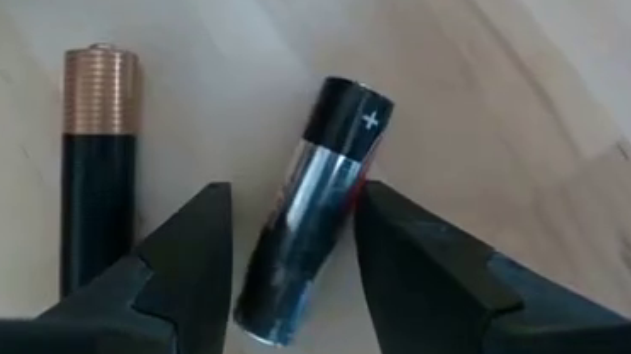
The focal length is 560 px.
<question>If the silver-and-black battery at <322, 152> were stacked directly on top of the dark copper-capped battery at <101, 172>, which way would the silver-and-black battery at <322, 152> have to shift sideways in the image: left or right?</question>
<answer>Left</answer>
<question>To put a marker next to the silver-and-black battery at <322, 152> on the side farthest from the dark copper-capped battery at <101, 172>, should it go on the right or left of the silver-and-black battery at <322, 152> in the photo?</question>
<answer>Right</answer>
